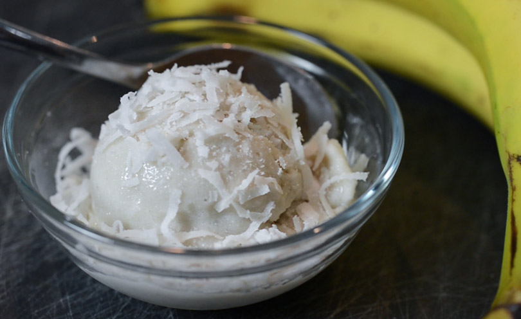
If you measured the scoop of ice cream at (202, 164) with a tape, what would you get along its longest side, in mm? Number only.
Answer:
80
Looking at this photo, what's the depth of the scoop of ice cream at (202, 164), in mm? Number only.
Answer:
219
